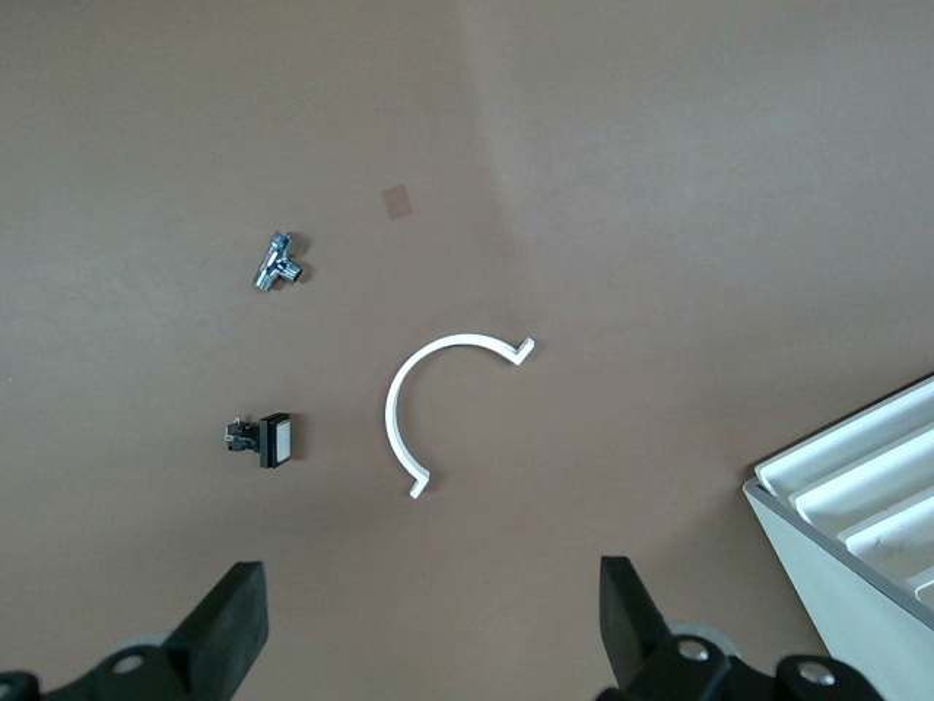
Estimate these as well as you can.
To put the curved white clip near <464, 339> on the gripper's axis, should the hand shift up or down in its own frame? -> Shift up.
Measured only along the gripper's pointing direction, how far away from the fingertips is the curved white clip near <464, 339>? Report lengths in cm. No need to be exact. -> I'd say 41 cm.
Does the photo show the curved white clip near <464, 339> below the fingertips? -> No.
